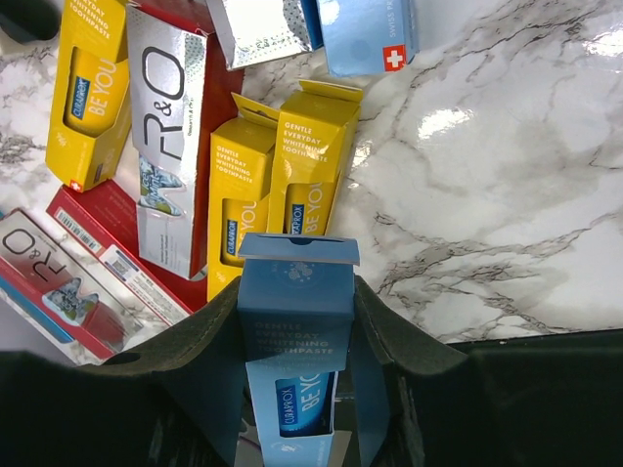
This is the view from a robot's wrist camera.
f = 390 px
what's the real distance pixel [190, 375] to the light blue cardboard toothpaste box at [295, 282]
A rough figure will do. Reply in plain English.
From pixel [190, 375] to the light blue cardboard toothpaste box at [295, 282] it is 6 centimeters.
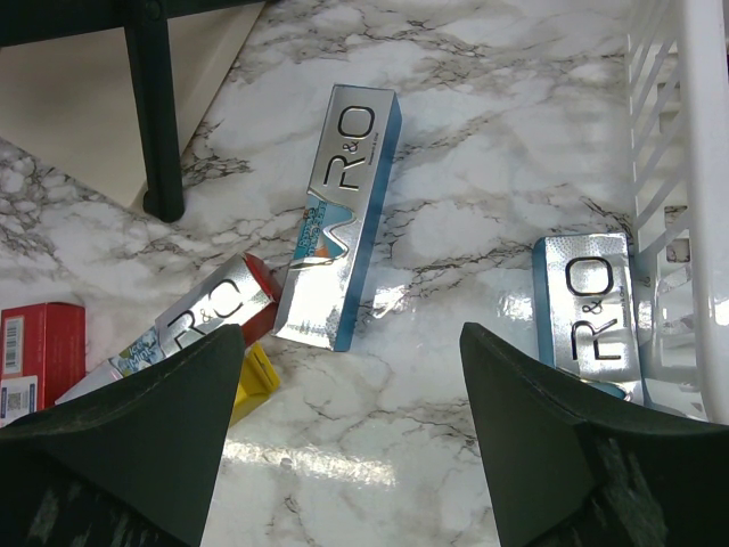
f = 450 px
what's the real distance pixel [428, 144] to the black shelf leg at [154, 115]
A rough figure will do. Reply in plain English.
From pixel [428, 144] to the black shelf leg at [154, 115] it is 20 centimeters.
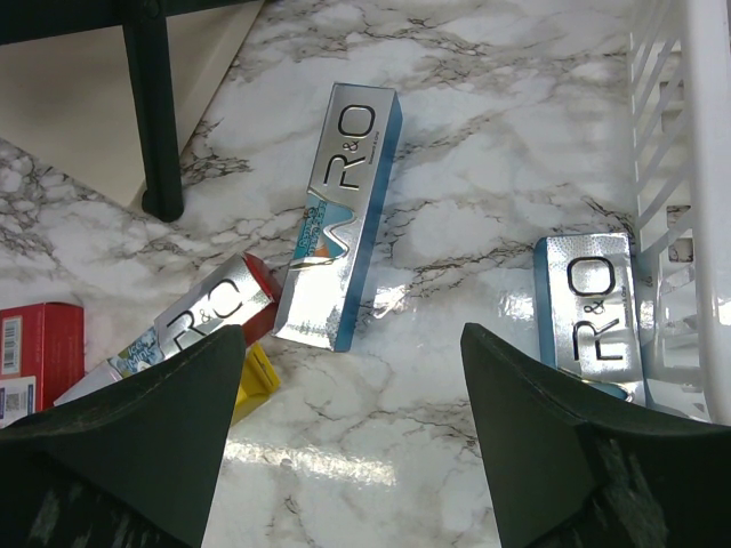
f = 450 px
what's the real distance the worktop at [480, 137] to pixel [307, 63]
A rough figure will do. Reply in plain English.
From the worktop at [480, 137] to pixel [307, 63] it is 16 centimeters.
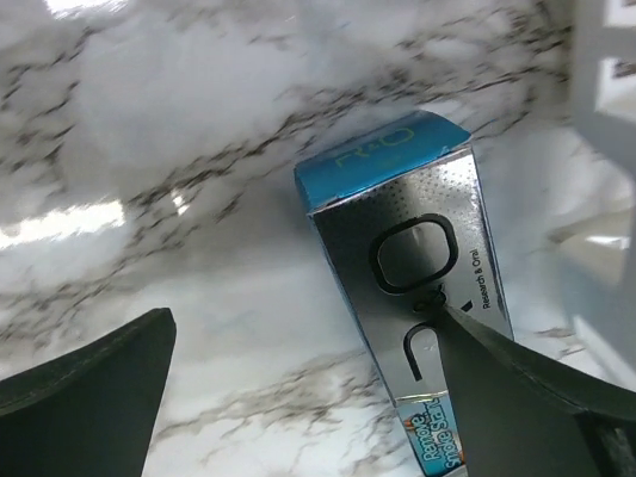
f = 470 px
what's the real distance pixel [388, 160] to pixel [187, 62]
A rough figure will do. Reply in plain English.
From pixel [388, 160] to pixel [187, 62] it is 7 centimeters.
